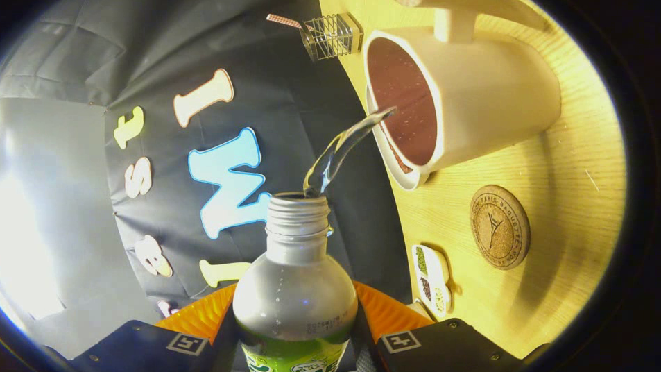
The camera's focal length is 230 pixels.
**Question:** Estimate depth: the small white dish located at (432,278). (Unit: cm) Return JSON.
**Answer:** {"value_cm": 32.8}

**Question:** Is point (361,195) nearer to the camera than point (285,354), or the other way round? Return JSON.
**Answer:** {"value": "point (285,354)"}

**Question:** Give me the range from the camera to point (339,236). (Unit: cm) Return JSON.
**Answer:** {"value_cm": 65.9}

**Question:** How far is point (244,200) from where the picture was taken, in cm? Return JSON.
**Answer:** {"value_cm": 67.8}

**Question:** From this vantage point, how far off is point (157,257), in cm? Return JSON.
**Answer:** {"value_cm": 72.7}

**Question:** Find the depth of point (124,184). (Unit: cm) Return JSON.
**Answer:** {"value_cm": 75.2}

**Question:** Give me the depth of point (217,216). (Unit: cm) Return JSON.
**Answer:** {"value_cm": 68.8}

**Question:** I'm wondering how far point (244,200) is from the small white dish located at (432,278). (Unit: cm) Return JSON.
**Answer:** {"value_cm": 58.2}

